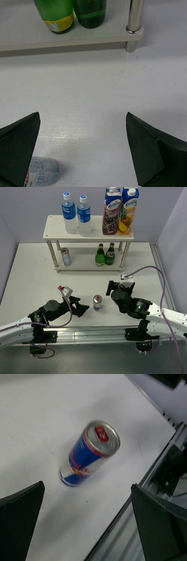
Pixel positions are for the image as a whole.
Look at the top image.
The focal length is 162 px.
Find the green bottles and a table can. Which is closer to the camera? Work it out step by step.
Green bottles: pixel (70, 12), depth ≈ 31.3 cm
Table can: pixel (41, 174), depth ≈ 22.7 cm
Comparison: 22.7 < 31.3
Closer to the camera: table can
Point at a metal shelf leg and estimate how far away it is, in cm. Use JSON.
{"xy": [133, 16], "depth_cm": 29.4}
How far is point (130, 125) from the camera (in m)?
0.130
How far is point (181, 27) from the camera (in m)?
0.389
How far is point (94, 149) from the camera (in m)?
0.314
